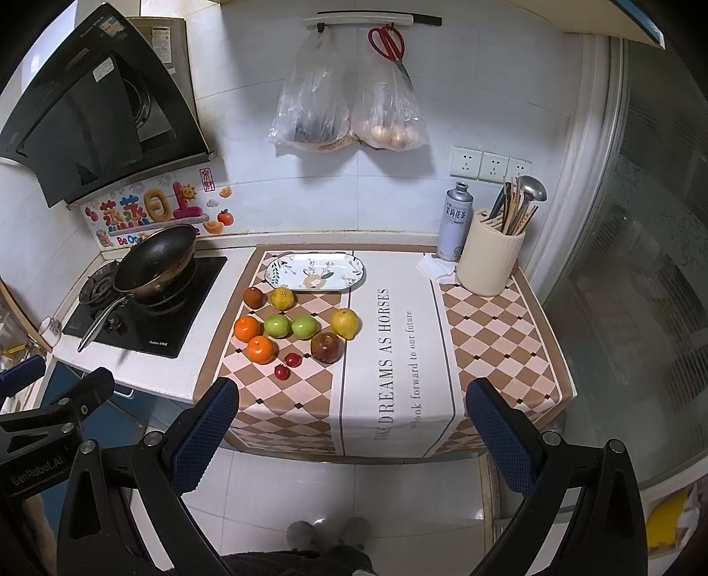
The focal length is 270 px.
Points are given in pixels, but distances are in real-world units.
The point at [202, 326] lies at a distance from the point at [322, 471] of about 85.8 cm.
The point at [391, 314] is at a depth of 67.9 cm.
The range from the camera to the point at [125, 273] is 64.1 cm.
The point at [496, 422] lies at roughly 8.2 cm from the camera.
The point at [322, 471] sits 106.8 cm from the camera.
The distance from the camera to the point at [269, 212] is 81.9 cm.
